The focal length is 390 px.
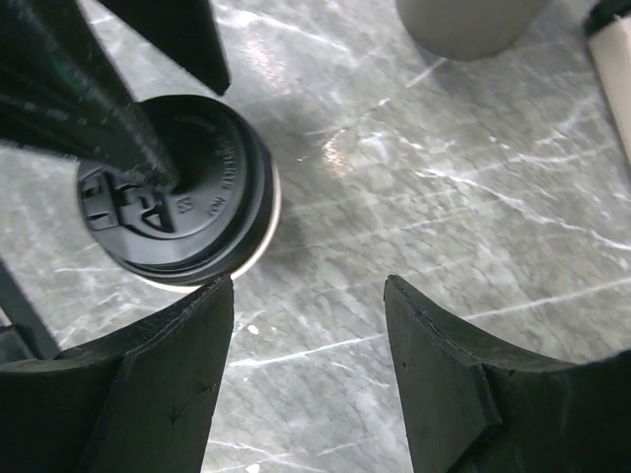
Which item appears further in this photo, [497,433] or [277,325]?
[277,325]

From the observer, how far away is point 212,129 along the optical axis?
16.9cm

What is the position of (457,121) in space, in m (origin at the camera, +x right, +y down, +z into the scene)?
(0.100, -0.083, 0.286)

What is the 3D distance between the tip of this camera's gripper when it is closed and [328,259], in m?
0.14

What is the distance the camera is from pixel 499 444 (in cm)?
5.9

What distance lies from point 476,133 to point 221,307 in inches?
9.33

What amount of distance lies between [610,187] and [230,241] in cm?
27.8

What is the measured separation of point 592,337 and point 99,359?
1.062ft

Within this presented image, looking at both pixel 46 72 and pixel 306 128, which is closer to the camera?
pixel 46 72

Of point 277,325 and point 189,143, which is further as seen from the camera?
point 277,325

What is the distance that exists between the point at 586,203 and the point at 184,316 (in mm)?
296

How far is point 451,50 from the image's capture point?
275mm

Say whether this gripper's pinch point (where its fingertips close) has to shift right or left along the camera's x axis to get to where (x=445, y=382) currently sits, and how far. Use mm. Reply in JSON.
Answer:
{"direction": "right", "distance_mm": 29}

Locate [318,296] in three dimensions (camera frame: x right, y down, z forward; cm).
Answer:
(-0.3, 4.6, 29.0)

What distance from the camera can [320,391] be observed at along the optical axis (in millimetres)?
290

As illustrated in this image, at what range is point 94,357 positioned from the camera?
2.83 inches

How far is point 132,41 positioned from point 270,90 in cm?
11.4

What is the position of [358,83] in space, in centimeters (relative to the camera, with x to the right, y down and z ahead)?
(2.6, -11.3, 28.9)

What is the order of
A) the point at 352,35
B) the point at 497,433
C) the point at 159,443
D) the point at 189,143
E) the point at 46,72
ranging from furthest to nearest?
the point at 352,35 > the point at 189,143 > the point at 46,72 > the point at 159,443 > the point at 497,433

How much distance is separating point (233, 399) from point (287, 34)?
279 mm

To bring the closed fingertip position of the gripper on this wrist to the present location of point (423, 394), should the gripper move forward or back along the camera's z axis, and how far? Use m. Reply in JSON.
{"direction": "back", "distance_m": 0.058}

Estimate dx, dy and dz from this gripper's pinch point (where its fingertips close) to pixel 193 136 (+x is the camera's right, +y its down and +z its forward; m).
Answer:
(-0.051, -0.061, 0.019)

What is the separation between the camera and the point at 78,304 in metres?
0.30

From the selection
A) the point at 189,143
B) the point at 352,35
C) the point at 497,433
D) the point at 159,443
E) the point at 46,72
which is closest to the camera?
the point at 497,433

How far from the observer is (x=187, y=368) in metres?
0.10

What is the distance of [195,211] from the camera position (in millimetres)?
165

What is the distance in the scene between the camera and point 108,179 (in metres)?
0.17
